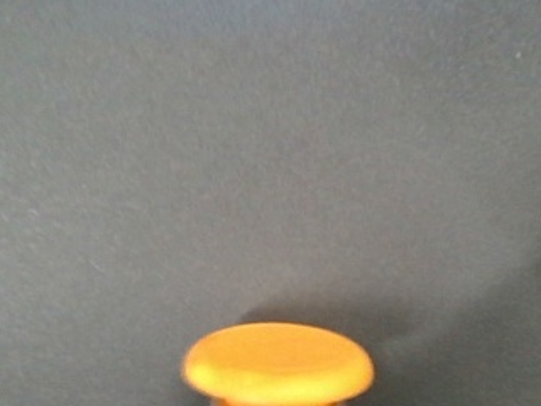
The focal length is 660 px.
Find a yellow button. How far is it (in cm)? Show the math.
Pixel: (279, 374)
Endpoints: (183, 374), (372, 374)
Size in pixels = 372 - 183 = 189 px
Real size ≈ 3.9 cm
Depth = focal length * real size / size in pixels = 660 * 3.9 / 189 = 13.6 cm
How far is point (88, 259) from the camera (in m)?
0.154
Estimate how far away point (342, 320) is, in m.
0.156
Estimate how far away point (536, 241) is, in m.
0.151
